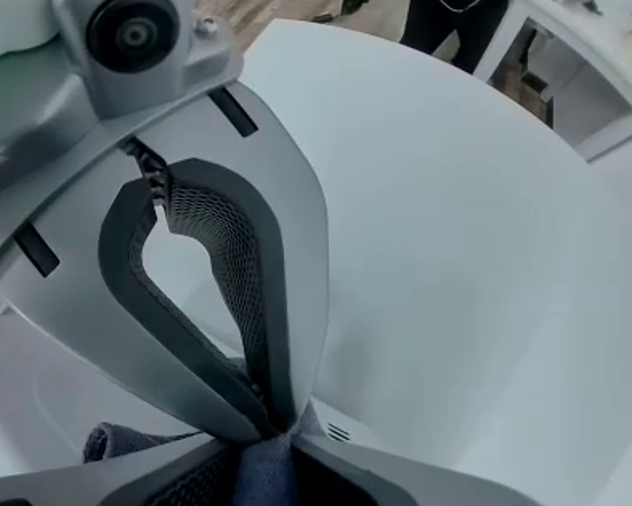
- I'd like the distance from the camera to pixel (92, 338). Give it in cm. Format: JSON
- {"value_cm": 5.9}
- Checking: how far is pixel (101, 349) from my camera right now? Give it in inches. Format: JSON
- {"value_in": 2.4}
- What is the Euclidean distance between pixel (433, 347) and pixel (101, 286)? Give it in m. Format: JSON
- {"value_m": 0.342}
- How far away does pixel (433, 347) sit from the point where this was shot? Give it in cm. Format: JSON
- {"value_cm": 29.3}
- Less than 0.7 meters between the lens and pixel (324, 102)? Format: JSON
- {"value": true}
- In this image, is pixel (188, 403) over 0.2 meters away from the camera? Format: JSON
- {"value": false}
